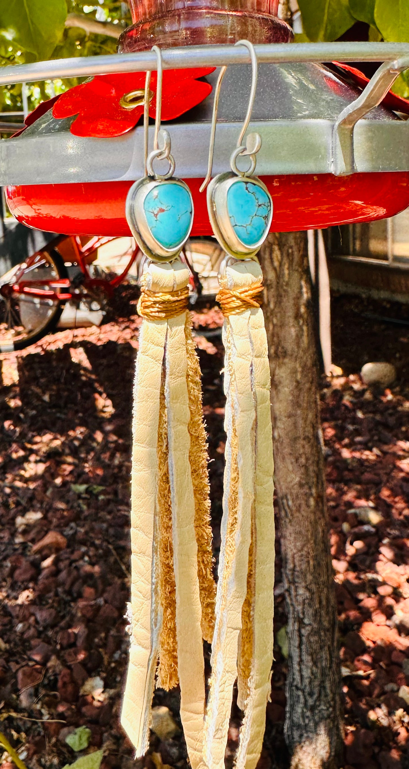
What's the span of the turquoise stone with black matrix near 248,211 along its longest direction?

Maybe 1.3 centimeters.

What's the span of the silver ear wire near 252,137 along its longest direction?

Maybe 3.0 centimeters.

Determine whether the turquoise stone with black matrix near 248,211 is wider than 2 centimeters. (yes/no)

no

How wide is the turquoise stone near 169,214 where the fingers would close on it?

About 0.9 centimeters across.

